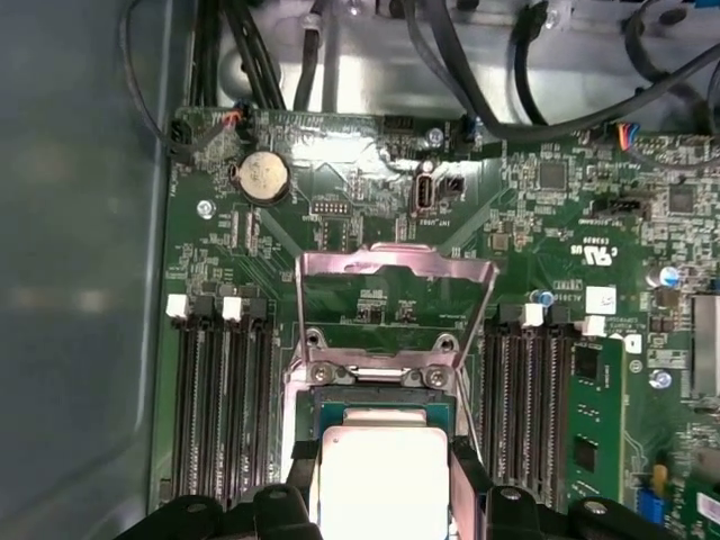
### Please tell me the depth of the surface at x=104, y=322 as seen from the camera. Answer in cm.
14.4 cm, roughly.

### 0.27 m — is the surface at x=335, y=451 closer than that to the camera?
Yes.

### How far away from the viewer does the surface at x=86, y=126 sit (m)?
It's 0.127 m away.

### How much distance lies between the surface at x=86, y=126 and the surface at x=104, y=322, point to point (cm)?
Approximately 6.1 cm.

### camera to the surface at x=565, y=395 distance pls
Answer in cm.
Looks like 18.0 cm.

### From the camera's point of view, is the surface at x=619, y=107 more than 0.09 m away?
Yes.

